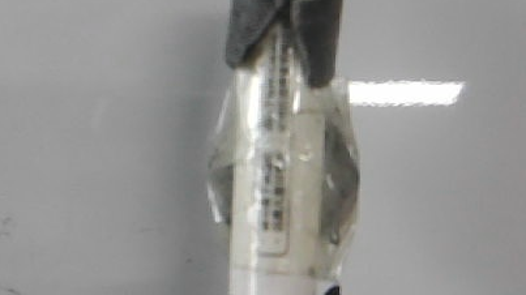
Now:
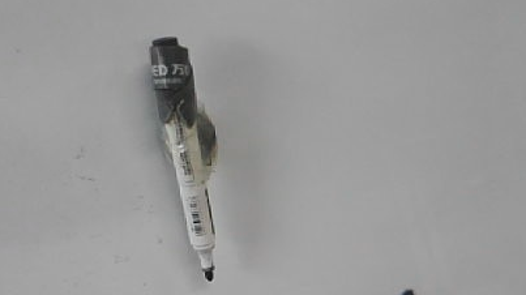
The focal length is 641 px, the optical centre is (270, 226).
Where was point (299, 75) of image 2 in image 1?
[509, 145]
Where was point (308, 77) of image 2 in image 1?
out of view
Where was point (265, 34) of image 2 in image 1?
[457, 47]
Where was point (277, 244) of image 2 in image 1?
out of view
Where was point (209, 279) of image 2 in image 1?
out of view
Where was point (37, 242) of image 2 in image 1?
out of view
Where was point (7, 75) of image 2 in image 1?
out of view
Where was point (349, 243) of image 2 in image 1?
out of view
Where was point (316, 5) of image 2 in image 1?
out of view
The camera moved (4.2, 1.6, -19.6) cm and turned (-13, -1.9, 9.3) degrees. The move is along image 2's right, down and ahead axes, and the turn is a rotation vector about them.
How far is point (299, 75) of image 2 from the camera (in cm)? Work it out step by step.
Match in image 1: (509, 145)
Lens distortion: small
Corrected for the turn = (509, 145) rotated by (13, 1.9, -9.3) degrees = (520, -55)
Disparity in x = 520 - 299 = 221 px
Pixels from centre = 520 - 270 = 250 px
Depth = (focal length × move right - pixels from centre × move ahead) / disparity = (641 × 4.2 - 250 × (-19.6)) / 221 = (2692.2 - (-4900)) / 221 = 7592.2 / 221 = 34.4 cm
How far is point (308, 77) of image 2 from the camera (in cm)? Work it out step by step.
Match in image 1: out of view, so can't triangulate
Depth ≈ 34.8 cm
